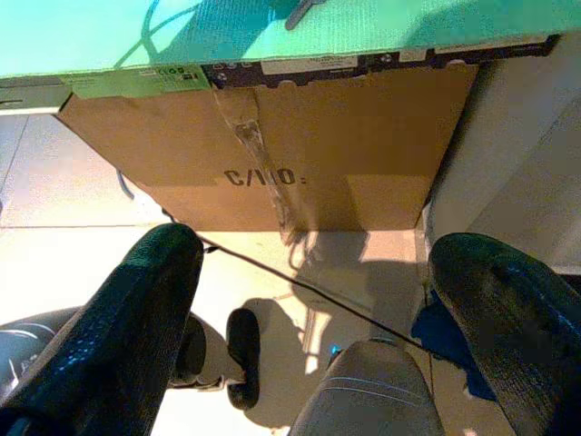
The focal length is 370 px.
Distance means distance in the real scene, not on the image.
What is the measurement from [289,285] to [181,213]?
0.818ft

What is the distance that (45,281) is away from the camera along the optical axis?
0.800 m

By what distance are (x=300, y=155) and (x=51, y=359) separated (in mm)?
437

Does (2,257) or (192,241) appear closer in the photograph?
(192,241)

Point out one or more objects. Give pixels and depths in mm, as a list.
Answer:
- cardboard box (299, 153): 476 mm

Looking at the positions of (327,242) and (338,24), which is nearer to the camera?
(338,24)

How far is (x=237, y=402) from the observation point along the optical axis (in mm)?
644

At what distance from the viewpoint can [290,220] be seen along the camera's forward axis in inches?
27.64

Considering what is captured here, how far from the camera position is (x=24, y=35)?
32.2 cm

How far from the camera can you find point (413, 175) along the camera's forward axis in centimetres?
51.8

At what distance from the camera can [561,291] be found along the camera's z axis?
67mm

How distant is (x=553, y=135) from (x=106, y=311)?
291mm

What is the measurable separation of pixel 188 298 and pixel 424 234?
64.5 cm

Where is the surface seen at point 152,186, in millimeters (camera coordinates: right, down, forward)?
(-222, -44, 591)

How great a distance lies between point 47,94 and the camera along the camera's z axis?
0.327 m

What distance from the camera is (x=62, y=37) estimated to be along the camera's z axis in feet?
1.022

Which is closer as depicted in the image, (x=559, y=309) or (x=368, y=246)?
(x=559, y=309)

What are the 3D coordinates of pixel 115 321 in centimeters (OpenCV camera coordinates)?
(-2.9, 1.8, 6.1)
